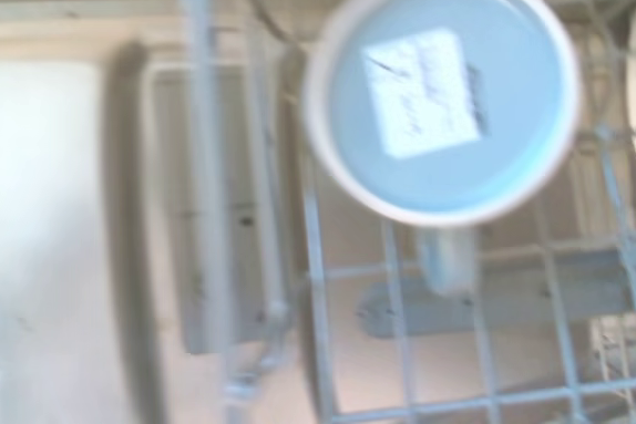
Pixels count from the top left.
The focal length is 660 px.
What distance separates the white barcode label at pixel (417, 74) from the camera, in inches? 7.6
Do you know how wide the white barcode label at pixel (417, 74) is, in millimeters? 28
